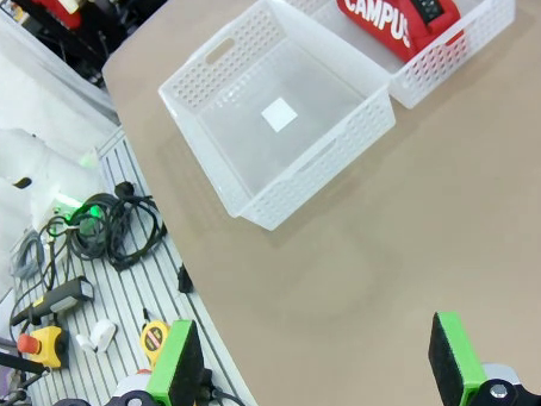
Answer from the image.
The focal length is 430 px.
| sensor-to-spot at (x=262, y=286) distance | 19 inches |
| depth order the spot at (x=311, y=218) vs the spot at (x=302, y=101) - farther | the spot at (x=302, y=101) |
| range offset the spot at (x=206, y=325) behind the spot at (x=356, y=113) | 9 inches |
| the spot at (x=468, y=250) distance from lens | 15 inches |
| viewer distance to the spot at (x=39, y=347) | 30 inches |
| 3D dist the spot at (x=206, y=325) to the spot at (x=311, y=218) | 11 inches |
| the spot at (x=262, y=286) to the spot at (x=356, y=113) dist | 8 inches |
